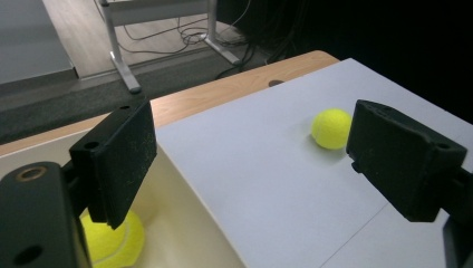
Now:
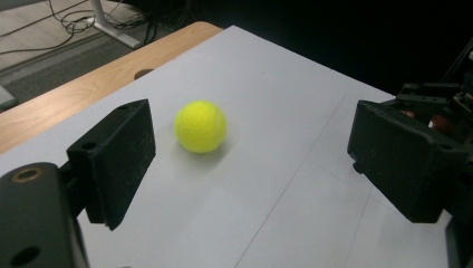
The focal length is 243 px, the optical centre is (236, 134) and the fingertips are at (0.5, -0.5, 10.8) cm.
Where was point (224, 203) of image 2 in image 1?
[345, 190]
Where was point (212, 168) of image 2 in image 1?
[336, 161]
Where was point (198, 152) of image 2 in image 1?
[327, 147]
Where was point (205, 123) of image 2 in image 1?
[343, 125]
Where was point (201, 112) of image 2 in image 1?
[340, 116]
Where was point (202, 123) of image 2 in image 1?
[340, 124]
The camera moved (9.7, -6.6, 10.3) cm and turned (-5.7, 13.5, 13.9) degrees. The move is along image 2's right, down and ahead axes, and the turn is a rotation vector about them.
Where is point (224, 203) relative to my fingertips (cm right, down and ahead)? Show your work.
Same point in image 1: (345, 190)
Lens distortion: small
Without the rotation = (345, 190) rotated by (5.7, -13.5, -13.9) degrees = (288, 143)
Shift in x = 288 − 224 = 64 px
Pixels from centre = 288 − 236 = 52 px
Depth = (focal length × move right − pixels from centre × move ahead) / shift = (243 × 9.7 − 52 × 10.3) / 64 = (2357.1 − 535.6) / 64 = 1821.5 / 64 = 28.5 cm
Right of the camera ≈ -1.3 cm
Down from the camera ≈ 8.2 cm
Offset = (right, down, depth) − fingertips = (-1.3, 8.2, 28.5) − (0.5, -0.5, 10.8) = (-1.8, 8.7, 17.7) cm
Between the fingers? no
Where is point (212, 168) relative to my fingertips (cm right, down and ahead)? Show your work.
Same point in image 1: (336, 161)
Lens distortion: small
Without the rotation = (336, 161) rotated by (5.7, -13.5, -13.9) degrees = (275, 119)
Shift in x = 275 − 212 = 63 px
Pixels from centre = 275 − 236 = 39 px
Depth = (focal length × move right − pixels from centre × move ahead) / shift = (243 × 9.7 − 39 × 10.3) / 63 = (2357.1 − 401.7) / 63 = 1955.4 / 63 = 31.0 cm
Right of the camera = (x − centre x) × depth / focal length = (212 − 236) × 31.0 / 243 = -3.1 cm
Down from the camera = (y − centre y) × depth / focal length = (168 − 134) × 31.0 / 243 = 4.3 cm
Offset = (right, down, depth) − fingertips = (-3.1, 4.3, 31.0) − (0.5, -0.5, 10.8) = (-3.6, 4.8, 20.2) cm
Between the fingers? no
